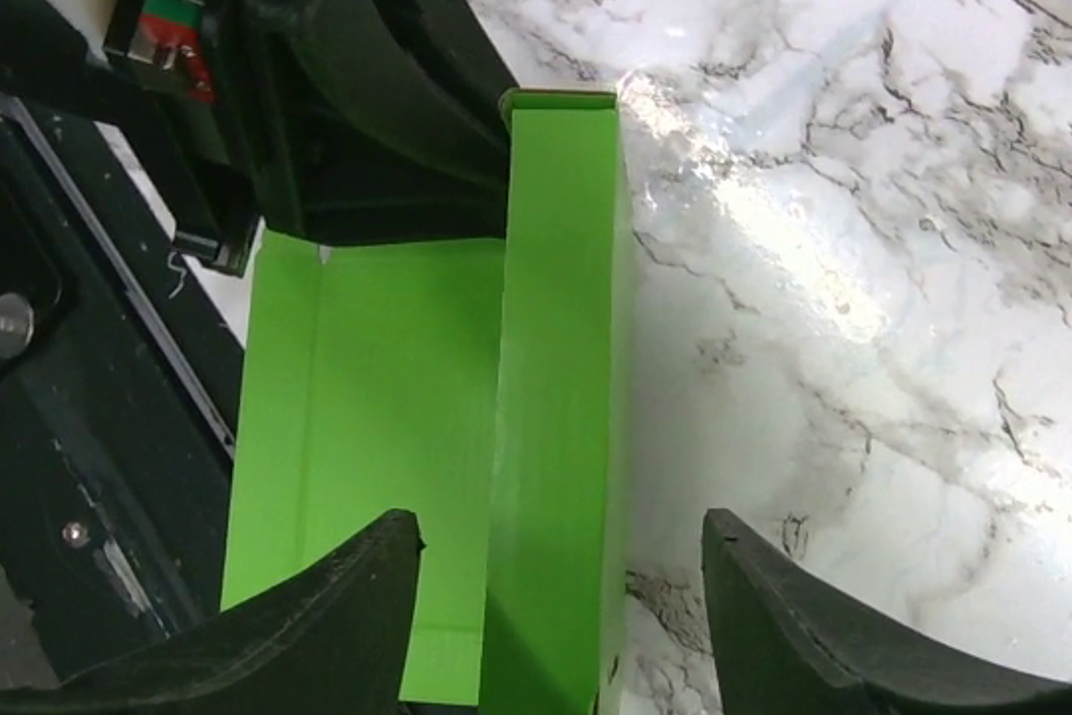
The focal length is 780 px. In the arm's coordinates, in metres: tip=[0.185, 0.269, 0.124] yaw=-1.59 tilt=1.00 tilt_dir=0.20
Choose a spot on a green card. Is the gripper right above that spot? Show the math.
Green card: at (439, 380)
Spot straight below the gripper: (563, 525)
Offset right in the image ≈ -0.068 m
Offset up in the image ≈ 0.042 m
Image right, in the arm's axes = (cos(yaw), sin(yaw)) = (cos(-1.59), sin(-1.59)) = (-0.019, -1.000)
Image up, in the arm's axes = (-sin(yaw), cos(yaw)) = (1.000, -0.019)
Move = offset right · image right + offset up · image up = -0.068 · (-0.019, -1.000) + 0.042 · (1.000, -0.019) = (0.043, 0.067) m
Goal = tip + move = (0.185, 0.269) + (0.043, 0.067) = (0.228, 0.336) m
Length of the move = √(0.043² + 0.067²) = 0.080 m
Lined up (within 0.02 m)? 0.080 ≥ 0.02, so no
